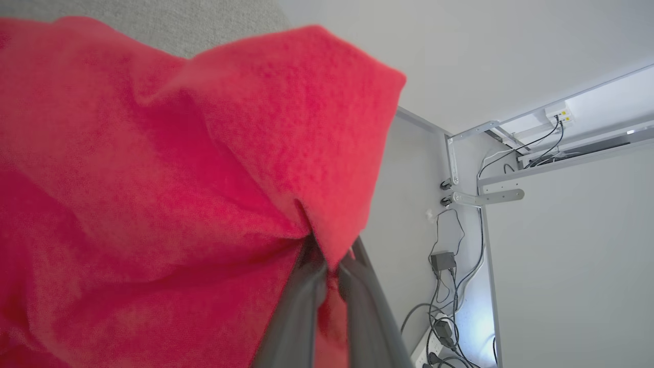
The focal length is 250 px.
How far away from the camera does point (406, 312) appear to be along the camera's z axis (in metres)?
0.747

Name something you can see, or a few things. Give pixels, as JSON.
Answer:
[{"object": "garment", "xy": [153, 154]}]
